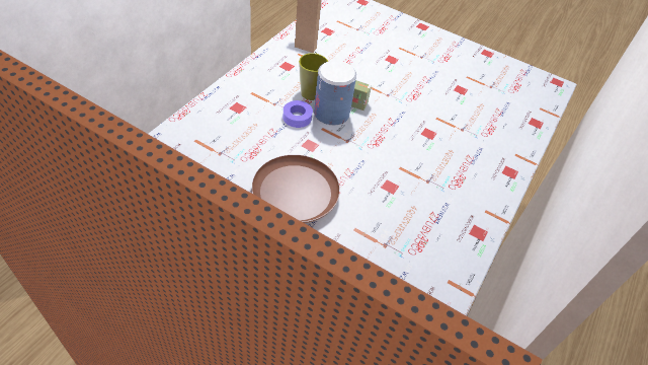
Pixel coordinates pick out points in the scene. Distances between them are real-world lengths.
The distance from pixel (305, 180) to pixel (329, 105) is 16.5 centimetres.
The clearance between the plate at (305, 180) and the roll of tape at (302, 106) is 9.0 centimetres.
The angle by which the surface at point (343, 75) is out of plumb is 90°.
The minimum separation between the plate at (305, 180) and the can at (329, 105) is 11.0 centimetres.
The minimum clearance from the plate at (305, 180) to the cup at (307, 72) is 17.4 centimetres.
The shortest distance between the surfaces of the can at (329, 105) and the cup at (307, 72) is 0.7 centimetres.
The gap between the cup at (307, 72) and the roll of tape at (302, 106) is 2.8 centimetres.
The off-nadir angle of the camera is 41°.
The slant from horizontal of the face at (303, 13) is 90°.
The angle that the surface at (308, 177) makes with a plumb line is 90°.
